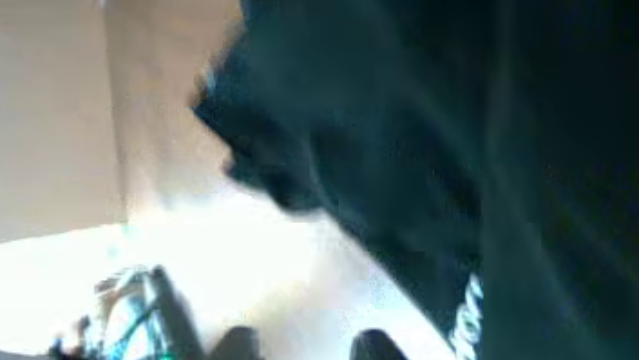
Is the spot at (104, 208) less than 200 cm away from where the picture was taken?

yes

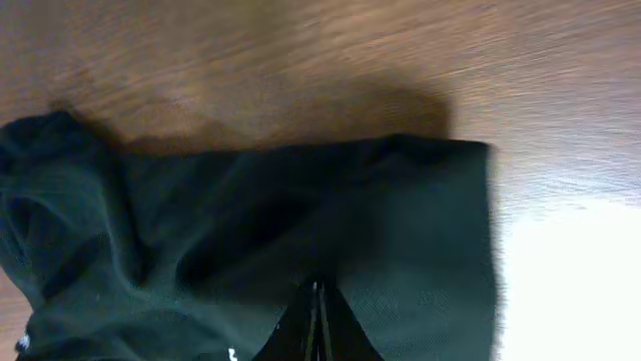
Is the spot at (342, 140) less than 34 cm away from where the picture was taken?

yes

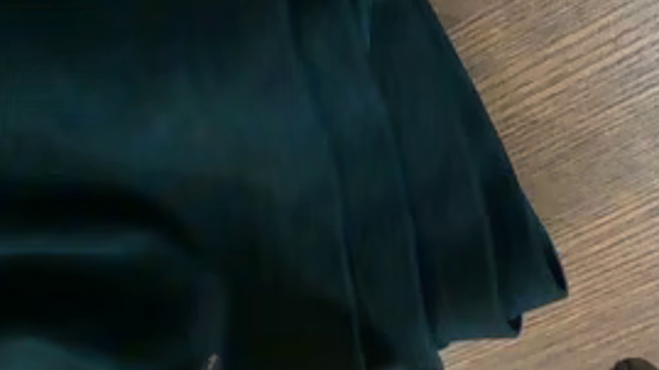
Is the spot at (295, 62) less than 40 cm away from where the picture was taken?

yes

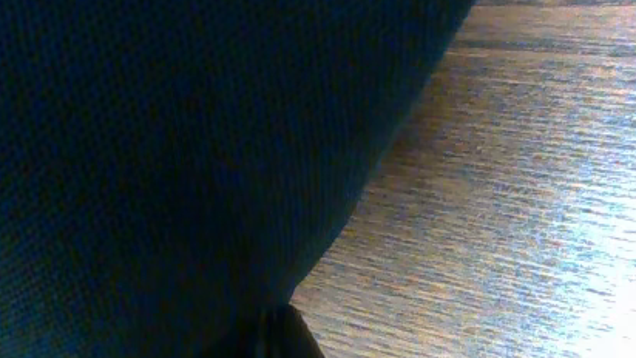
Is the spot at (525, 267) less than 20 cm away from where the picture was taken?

yes

